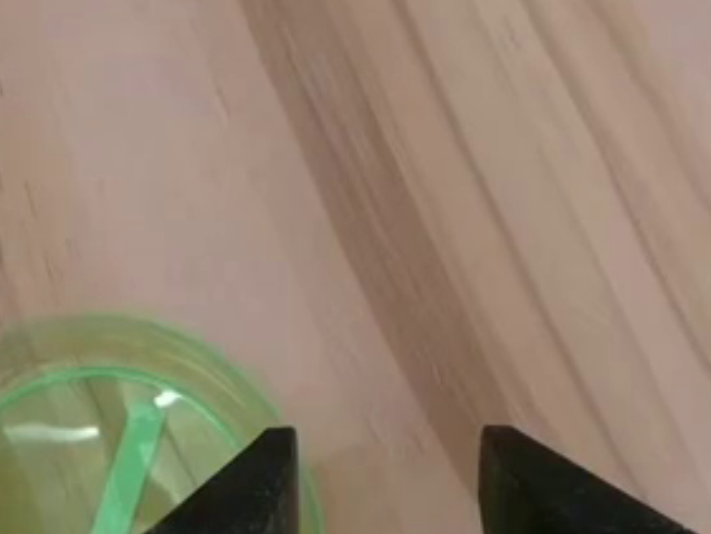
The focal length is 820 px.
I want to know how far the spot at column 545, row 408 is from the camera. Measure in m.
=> 0.261 metres
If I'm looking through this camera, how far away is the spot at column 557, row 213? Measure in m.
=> 0.273 metres
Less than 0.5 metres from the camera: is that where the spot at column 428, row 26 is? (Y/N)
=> Y
